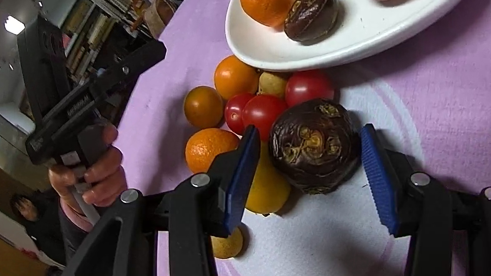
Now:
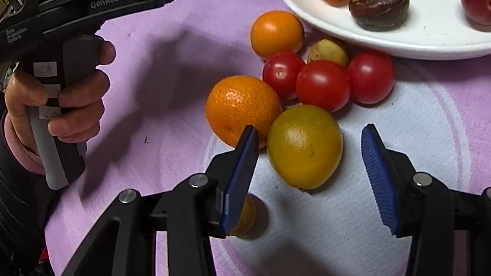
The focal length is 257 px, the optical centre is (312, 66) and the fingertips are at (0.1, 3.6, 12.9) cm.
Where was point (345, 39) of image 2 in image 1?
[271, 71]
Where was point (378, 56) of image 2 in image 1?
[309, 74]
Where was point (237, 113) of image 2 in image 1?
[201, 164]
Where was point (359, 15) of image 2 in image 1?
[291, 36]
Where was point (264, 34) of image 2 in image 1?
[221, 82]
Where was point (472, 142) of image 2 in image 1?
[425, 139]
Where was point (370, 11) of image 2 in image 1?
[294, 29]
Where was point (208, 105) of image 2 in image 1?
[186, 160]
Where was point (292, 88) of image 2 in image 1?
[246, 126]
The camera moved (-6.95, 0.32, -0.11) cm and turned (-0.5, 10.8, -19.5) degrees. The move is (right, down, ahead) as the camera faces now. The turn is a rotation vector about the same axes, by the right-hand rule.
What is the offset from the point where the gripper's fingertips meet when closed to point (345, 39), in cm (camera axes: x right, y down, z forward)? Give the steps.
Same point in image 1: (271, 71)
Lens distortion: small
Without the rotation = (271, 71) rotated by (0.5, -10.8, 19.5) degrees = (221, 46)
Shift in x = 221 - 345 = -124 px
Pixels from centre = 221 - 312 = -91 px
Depth = (focal length * move right - pixels from centre * move ahead) / shift = (257 * (-6.95) - (-91) * (-0.11)) / (-124) = (-1786.15 - 10.01) / (-124) = -1796.16 / (-124) = 14.5 cm
Right of the camera = (x - centre x) * depth / focal length = (345 - 312) * 14.5 / 257 = 1.9 cm
Down from the camera = (y - centre y) * depth / focal length = (39 - 66) * 14.5 / 257 = -1.5 cm
Offset = (right, down, depth) - fingertips = (1.9, -1.5, 14.5) - (0.1, 3.6, 12.9) = (1.8, -5.1, 1.6) cm
If I closed now, would that point be between the fingertips? no
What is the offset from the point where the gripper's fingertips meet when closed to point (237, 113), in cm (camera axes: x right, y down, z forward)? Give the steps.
Same point in image 1: (201, 164)
Lens distortion: too large to triangulate
Depth by eye: about 12.5 cm
Right of the camera: about -3.8 cm
Down from the camera: about 2.4 cm
Offset = (right, down, depth) - fingertips = (-3.8, 2.4, 12.5) - (0.1, 3.6, 12.9) = (-3.9, -1.2, -0.4) cm
If I closed now, would that point be between the fingertips? maybe
